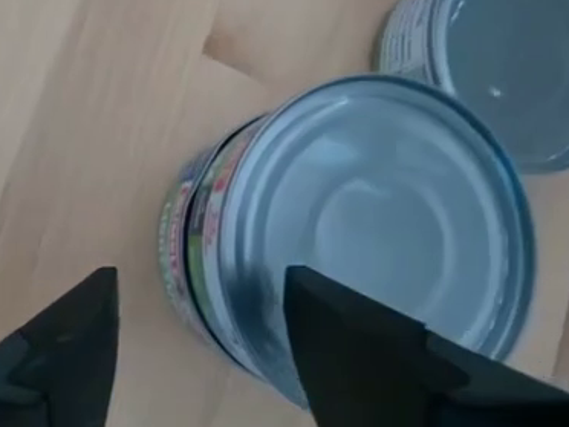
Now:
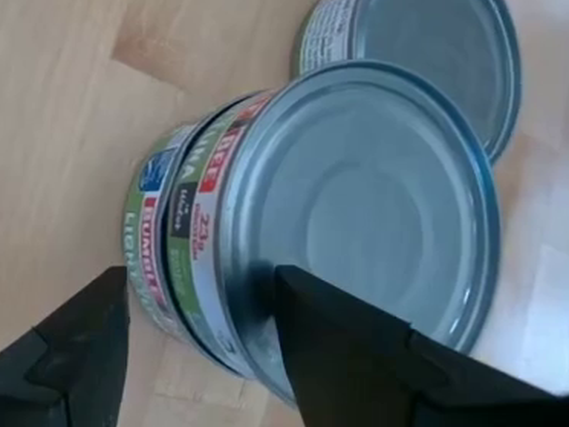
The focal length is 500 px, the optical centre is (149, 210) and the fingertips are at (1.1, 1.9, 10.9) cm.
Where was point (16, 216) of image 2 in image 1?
[114, 192]
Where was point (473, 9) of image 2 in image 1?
[568, 0]
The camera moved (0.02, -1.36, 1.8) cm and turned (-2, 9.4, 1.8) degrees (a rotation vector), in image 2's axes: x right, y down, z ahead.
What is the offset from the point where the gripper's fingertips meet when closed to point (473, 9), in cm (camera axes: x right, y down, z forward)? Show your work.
Same point in image 1: (568, 0)
Lens distortion: small
Corrected for the turn = (568, 0) rotated by (2, -9.4, -1.8) degrees = (443, -7)
Disparity in x = 443 - 473 = -30 px
Pixels from centre = 443 - 149 = 294 px
Depth = (focal length * move right - pixels from centre * move ahead) / disparity = (500 * 0.02 - 294 * 1.8) / (-30) = (10 - 529.2) / (-30) = -519.2 / (-30) = 17.3 cm
Right of the camera: about 11.4 cm
Down from the camera: about -7.0 cm
Offset = (right, down, depth) - fingertips = (11.4, -7.0, 17.3) - (1.1, 1.9, 10.9) = (10.3, -8.9, 6.4) cm
Is that point where the fingertips would close? no
